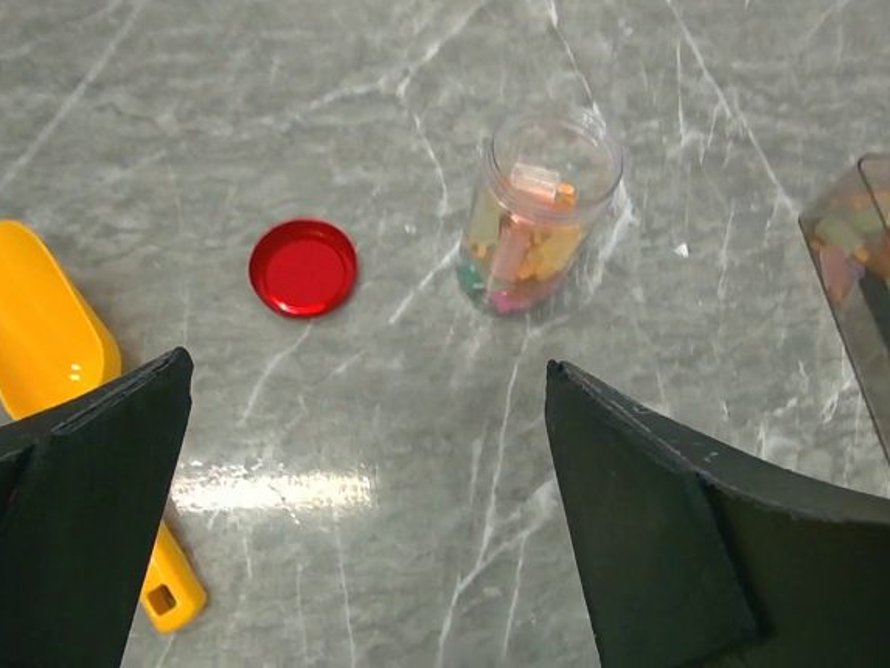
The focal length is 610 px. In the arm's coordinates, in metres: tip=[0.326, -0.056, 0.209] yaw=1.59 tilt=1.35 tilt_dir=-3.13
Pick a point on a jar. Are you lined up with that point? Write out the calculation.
Jar: at (552, 167)
Going straight down, the gripper lands at: (364, 496)
Offset right in the image ≈ 0.086 m
Offset up in the image ≈ 0.141 m
Image right, in the arm's axes = (cos(yaw), sin(yaw)) = (cos(1.59), sin(1.59)) = (-0.019, 1.000)
Image up, in the arm's axes = (-sin(yaw), cos(yaw)) = (-1.000, -0.019)
Move = offset right × image right + offset up × image up = 0.086 × (-0.019, 1.000) + 0.141 × (-1.000, -0.019) = (-0.143, 0.083) m
New position = tip + move = (0.326, -0.056) + (-0.143, 0.083) = (0.183, 0.027) m
Length of the move = √((-0.143)² + 0.083²) = 0.165 m
Lined up (within 0.02 m)? 0.165 ≥ 0.02, so no
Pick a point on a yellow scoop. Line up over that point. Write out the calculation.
Yellow scoop: at (44, 348)
Going straight down, the gripper lands at: (364, 496)
Offset right in the image ≈ -0.167 m
Offset up in the image ≈ 0.061 m
Image right, in the arm's axes = (cos(yaw), sin(yaw)) = (cos(1.59), sin(1.59)) = (-0.019, 1.000)
Image up, in the arm's axes = (-sin(yaw), cos(yaw)) = (-1.000, -0.019)
Move = offset right × image right + offset up × image up = -0.167 × (-0.019, 1.000) + 0.061 × (-1.000, -0.019) = (-0.058, -0.168) m
New position = tip + move = (0.326, -0.056) + (-0.058, -0.168) = (0.268, -0.224) m
Length of the move = √((-0.058)² + (-0.168)²) = 0.178 m
Lined up before moving (within 0.02 m)? 0.178 ≥ 0.02, so no
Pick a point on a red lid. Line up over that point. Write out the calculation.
Red lid: at (303, 263)
Going straight down, the gripper lands at: (364, 496)
Offset right in the image ≈ -0.043 m
Offset up in the image ≈ 0.138 m
Image right, in the arm's axes = (cos(yaw), sin(yaw)) = (cos(1.59), sin(1.59)) = (-0.019, 1.000)
Image up, in the arm's axes = (-sin(yaw), cos(yaw)) = (-1.000, -0.019)
Move = offset right × image right + offset up × image up = -0.043 × (-0.019, 1.000) + 0.138 × (-1.000, -0.019) = (-0.137, -0.046) m
New position = tip + move = (0.326, -0.056) + (-0.137, -0.046) = (0.189, -0.102) m
Length of the move = √((-0.137)² + (-0.046)²) = 0.145 m
Lined up before moving (within 0.02 m)? 0.145 ≥ 0.02, so no
